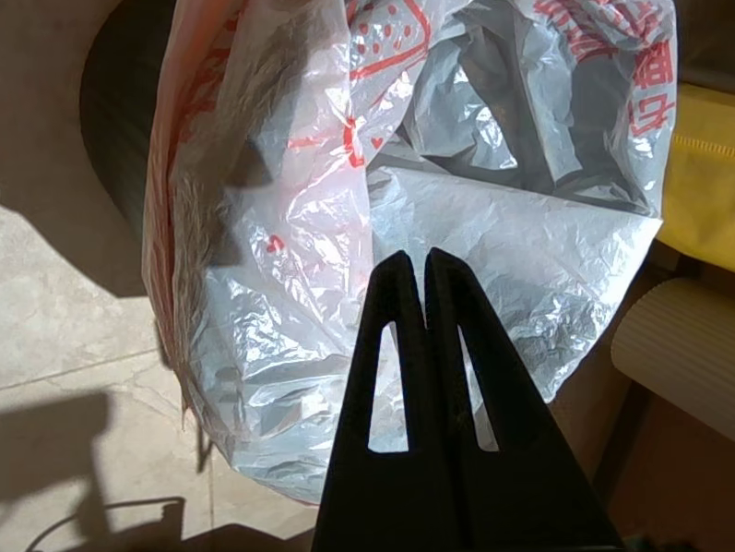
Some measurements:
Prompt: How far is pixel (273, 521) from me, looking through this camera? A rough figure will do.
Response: 70 centimetres

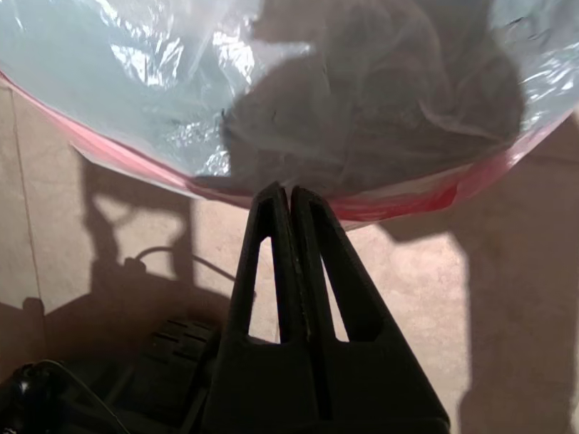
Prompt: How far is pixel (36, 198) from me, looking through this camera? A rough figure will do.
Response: 50 centimetres

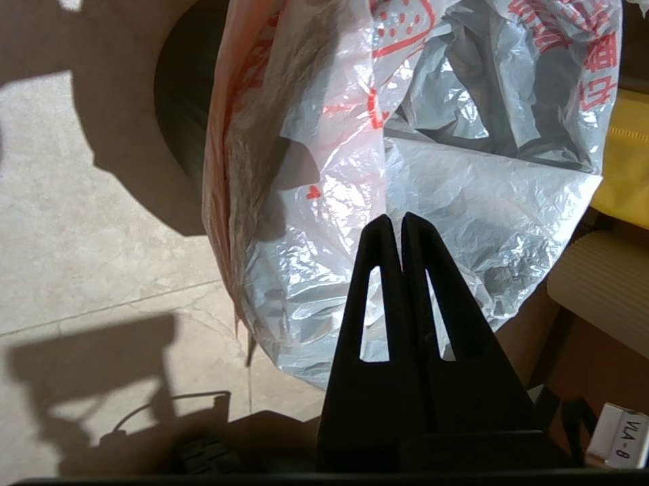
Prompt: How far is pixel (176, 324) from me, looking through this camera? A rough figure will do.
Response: 51 centimetres

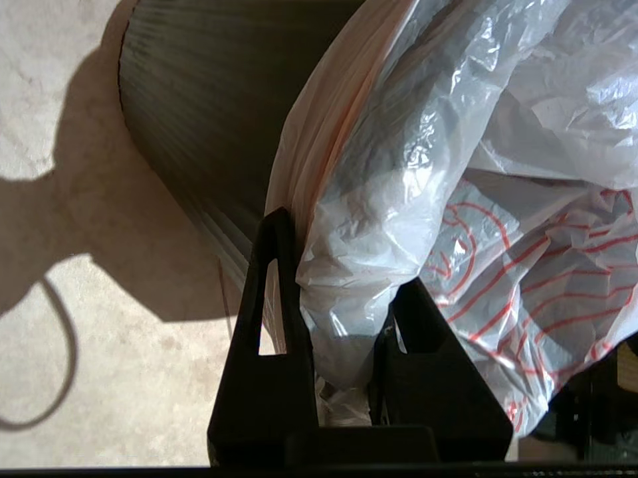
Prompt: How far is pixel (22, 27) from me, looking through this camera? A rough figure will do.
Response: 29 centimetres

